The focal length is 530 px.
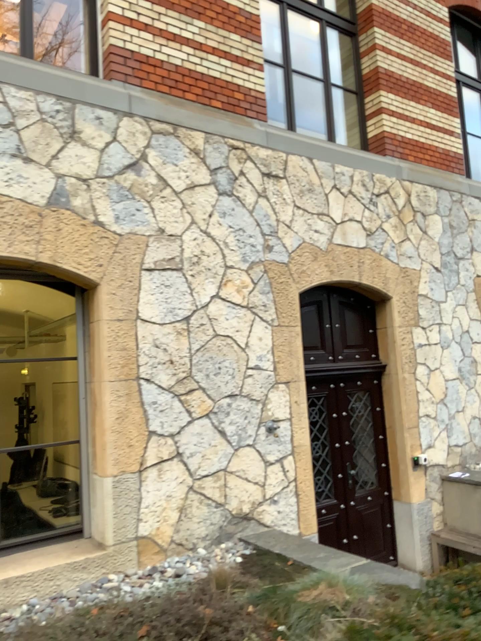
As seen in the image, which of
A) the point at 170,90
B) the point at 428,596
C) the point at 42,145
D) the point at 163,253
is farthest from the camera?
the point at 170,90

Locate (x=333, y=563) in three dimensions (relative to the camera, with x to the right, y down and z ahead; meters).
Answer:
(0.60, 1.59, 3.36)

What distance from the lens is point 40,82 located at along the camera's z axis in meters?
3.69

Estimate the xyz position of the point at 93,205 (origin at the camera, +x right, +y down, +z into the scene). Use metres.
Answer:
(-1.07, -0.79, 3.83)

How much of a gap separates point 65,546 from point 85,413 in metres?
0.89

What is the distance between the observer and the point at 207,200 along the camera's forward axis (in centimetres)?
443

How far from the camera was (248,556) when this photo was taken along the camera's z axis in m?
3.75

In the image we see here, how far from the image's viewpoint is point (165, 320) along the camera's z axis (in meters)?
4.08

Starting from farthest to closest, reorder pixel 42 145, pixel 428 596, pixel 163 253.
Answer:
1. pixel 163 253
2. pixel 42 145
3. pixel 428 596

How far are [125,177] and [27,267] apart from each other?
102cm

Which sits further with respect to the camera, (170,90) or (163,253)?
(170,90)

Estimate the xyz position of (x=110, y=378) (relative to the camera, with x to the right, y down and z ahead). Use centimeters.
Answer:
(-93, 46, 379)

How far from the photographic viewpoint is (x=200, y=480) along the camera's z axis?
4070 mm

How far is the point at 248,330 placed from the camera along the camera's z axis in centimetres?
451

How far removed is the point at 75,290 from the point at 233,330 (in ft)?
4.31

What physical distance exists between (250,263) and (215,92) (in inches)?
62.6

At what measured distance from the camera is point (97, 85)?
4066 mm

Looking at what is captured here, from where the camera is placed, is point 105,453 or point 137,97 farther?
point 137,97

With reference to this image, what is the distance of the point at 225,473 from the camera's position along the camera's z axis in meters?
4.20

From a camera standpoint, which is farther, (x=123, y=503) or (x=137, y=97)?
(x=137, y=97)

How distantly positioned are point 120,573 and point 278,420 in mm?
1749

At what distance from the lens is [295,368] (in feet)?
15.6

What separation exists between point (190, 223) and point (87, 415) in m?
1.71
